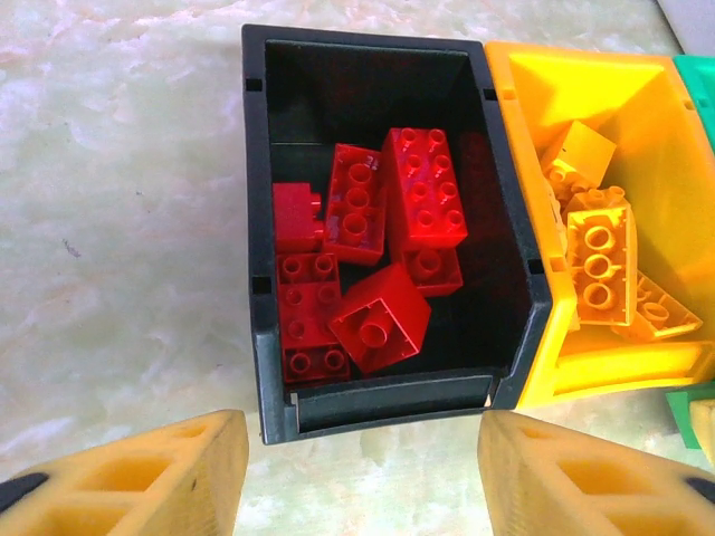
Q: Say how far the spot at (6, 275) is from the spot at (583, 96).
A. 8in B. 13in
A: B
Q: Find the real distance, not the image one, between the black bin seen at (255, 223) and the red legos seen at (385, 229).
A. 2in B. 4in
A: B
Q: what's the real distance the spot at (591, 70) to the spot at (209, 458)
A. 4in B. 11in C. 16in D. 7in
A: B
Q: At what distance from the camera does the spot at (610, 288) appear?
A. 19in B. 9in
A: B
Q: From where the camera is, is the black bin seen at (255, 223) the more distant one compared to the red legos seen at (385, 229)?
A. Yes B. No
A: B
